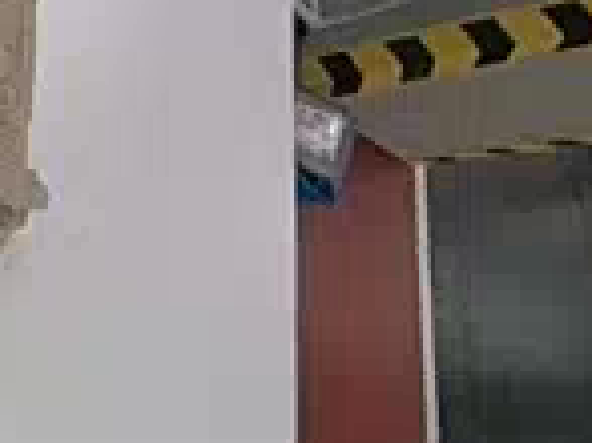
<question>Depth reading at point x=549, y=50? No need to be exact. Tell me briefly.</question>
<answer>The z-distance from the camera to point x=549, y=50 is 2.1 m.</answer>
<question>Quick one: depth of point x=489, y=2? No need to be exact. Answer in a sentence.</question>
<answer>Seen from the camera, point x=489, y=2 lies at a depth of 2.1 m.</answer>
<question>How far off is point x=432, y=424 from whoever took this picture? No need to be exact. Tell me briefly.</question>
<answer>The depth at point x=432, y=424 is 3.0 m.</answer>
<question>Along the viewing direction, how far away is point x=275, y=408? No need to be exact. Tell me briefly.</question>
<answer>Looking through the camera, point x=275, y=408 is about 0.4 m away.</answer>
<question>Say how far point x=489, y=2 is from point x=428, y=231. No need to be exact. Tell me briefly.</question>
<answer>Going straight from point x=489, y=2 to point x=428, y=231 covers 1.2 m.</answer>
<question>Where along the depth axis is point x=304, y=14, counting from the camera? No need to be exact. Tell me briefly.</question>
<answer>Point x=304, y=14 sits 2.2 m from the camera.</answer>
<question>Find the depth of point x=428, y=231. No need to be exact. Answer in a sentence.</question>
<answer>From where the picture was taken, point x=428, y=231 is about 3.2 m away.</answer>
